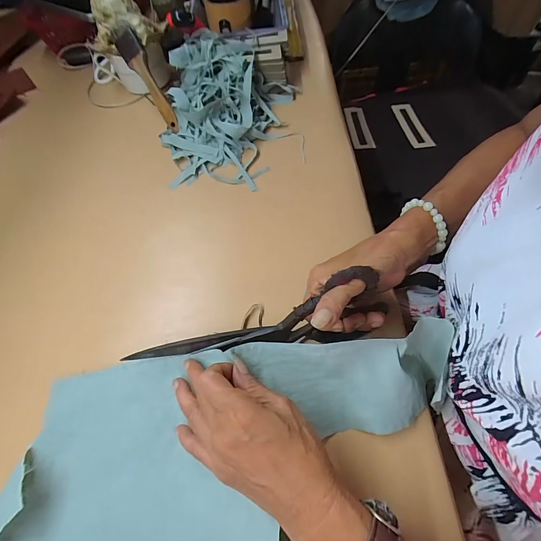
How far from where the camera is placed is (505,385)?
17.0cm

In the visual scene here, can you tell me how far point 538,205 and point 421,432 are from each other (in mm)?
197

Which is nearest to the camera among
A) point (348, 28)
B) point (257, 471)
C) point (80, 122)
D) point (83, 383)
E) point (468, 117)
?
point (257, 471)

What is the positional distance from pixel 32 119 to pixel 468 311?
682 millimetres

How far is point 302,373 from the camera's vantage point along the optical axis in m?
0.269

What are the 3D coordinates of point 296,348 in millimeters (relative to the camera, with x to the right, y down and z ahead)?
(22, 63, 254)

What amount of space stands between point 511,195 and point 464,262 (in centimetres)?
5.1

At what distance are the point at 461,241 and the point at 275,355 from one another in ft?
0.552

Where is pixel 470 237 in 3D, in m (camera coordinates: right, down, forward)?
(0.138, -0.023, 0.210)

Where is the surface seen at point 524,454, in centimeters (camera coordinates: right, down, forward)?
(13.9, 10.0, 16.9)

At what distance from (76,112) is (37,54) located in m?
0.198

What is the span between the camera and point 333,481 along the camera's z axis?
195 millimetres

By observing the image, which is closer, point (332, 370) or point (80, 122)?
point (332, 370)

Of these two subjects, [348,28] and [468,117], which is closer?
[468,117]

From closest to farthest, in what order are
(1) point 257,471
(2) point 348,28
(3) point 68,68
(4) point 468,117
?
(1) point 257,471
(3) point 68,68
(4) point 468,117
(2) point 348,28

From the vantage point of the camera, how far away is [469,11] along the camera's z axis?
0.809m

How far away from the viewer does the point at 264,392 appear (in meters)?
0.235

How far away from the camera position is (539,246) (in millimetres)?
167

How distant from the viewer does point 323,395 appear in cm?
27.0

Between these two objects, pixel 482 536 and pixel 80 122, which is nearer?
pixel 482 536

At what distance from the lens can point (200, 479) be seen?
0.247 metres

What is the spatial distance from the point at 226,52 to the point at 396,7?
1.805 feet

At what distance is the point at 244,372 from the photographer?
0.249 meters
